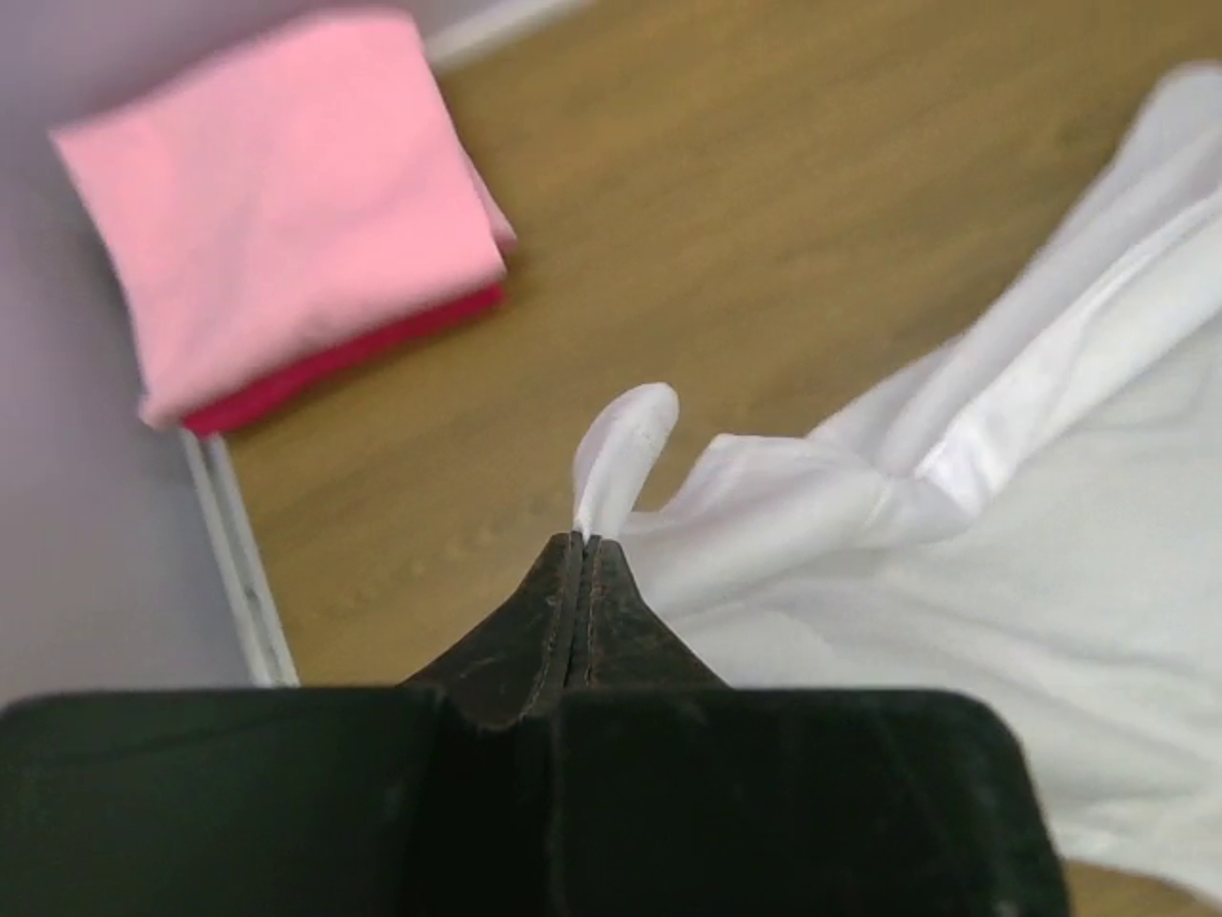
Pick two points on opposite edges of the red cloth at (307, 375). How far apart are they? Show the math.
Real size: about 20.3 cm
Opposite edges: (191, 431), (500, 284)
Apparent size = sqrt((500 - 191)^2 + (431 - 284)^2) = 342 px
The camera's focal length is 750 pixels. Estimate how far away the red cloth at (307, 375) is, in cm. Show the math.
Distance from the camera = focal length * real size / apparent size = 750 * 20.3 / 342 = 44.5 cm
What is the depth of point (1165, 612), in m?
0.372
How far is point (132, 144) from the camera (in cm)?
43.8
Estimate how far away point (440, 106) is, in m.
0.440
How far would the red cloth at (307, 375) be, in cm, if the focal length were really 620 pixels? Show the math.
Distance from the camera = focal length * real size / apparent size = 620 * 20.3 / 342 = 36.8 cm
